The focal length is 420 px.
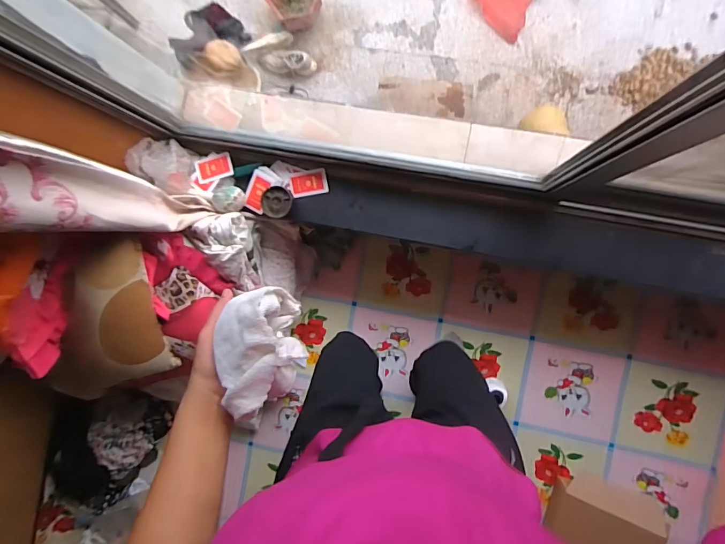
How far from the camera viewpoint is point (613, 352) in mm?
1208

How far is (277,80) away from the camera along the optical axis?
1837 mm

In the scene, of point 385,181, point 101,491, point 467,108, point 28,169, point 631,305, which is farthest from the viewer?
point 467,108

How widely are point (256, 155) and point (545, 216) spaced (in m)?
0.713

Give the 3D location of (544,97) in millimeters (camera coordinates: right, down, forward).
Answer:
(810, -779, 1856)

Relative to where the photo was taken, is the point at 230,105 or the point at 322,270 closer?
the point at 230,105

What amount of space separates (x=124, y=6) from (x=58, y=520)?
6.077 ft

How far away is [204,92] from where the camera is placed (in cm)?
100.0

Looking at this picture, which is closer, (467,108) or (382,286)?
(382,286)

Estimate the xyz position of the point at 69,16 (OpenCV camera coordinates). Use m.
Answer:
(-0.492, -0.429, 0.699)

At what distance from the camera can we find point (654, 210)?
93.9cm

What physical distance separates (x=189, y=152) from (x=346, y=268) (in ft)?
1.776

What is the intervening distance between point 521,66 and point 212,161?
1.492 meters

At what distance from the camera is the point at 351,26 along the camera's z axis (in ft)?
6.020

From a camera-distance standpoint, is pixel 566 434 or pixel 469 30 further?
pixel 469 30

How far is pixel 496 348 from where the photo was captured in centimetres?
124.0

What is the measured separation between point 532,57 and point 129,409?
6.703ft

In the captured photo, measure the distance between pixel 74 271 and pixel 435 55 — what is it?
1686 millimetres

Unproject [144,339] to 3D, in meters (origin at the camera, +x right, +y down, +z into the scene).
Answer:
(-0.464, 0.143, 0.886)

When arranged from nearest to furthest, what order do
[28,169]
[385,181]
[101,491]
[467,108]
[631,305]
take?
[28,169] < [385,181] < [101,491] < [631,305] < [467,108]

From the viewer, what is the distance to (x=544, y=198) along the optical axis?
968mm

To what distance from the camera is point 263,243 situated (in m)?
1.125

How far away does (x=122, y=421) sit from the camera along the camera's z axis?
114.6cm
